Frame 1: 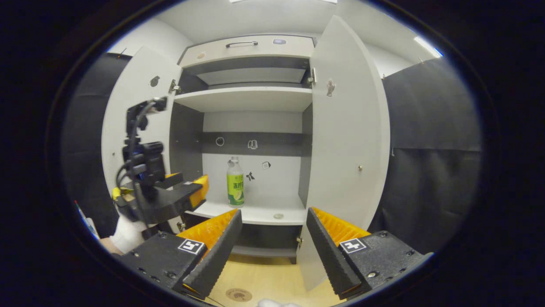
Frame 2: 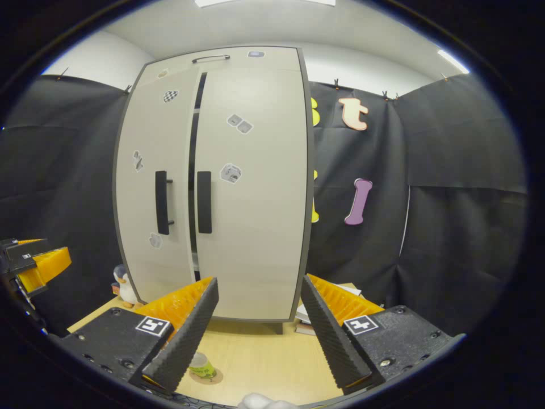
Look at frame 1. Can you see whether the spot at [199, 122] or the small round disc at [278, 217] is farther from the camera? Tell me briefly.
The spot at [199, 122], I'd say.
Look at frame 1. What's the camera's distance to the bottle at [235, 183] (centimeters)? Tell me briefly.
About 50.1 cm from the camera.
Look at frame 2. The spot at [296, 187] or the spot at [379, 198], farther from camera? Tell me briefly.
I'd go with the spot at [379, 198].
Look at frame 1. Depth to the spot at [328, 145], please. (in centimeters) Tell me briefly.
Its depth is about 28.3 cm.
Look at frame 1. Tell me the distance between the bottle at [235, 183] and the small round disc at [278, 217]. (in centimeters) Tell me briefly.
roughly 21.1 cm
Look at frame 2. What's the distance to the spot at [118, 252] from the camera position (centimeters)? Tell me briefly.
It's 77.9 cm away.
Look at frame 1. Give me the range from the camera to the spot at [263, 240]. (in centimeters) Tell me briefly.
It's roughly 54.1 cm from the lens.
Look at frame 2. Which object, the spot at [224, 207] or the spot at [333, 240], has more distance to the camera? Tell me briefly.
That's the spot at [333, 240].
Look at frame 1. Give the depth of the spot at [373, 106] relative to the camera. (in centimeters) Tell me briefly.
Its depth is about 12.6 cm.
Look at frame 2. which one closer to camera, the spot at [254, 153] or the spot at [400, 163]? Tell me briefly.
That's the spot at [254, 153].
